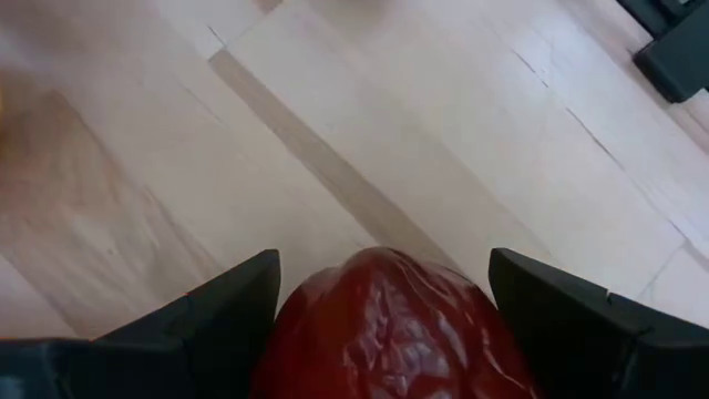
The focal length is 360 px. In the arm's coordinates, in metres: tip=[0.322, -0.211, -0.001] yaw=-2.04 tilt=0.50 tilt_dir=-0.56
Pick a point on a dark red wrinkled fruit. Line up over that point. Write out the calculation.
Dark red wrinkled fruit: at (393, 327)
Where the gripper would land: (389, 265)
Gap right in the picture: about -0.004 m
Gap up in the picture: about -0.011 m
Picture right, in the arm's axes = (cos(yaw), sin(yaw)) = (cos(-2.04), sin(-2.04)) = (-0.452, -0.892)
Picture up, in the arm's axes = (-sin(yaw), cos(yaw)) = (0.892, -0.452)
Move = gap right * picture right + gap up * picture up = -0.004 * (-0.452, -0.892) + (-0.011) * (0.892, -0.452) = (-0.008, 0.009) m
Goal = tip + move = (0.322, -0.211) + (-0.008, 0.009) = (0.314, -0.202) m
Distance to move = sqrt((-0.008)^2 + 0.009^2) = 0.012 m
Lined up already (within 0.02 m)? 0.012 < 0.02, so yes
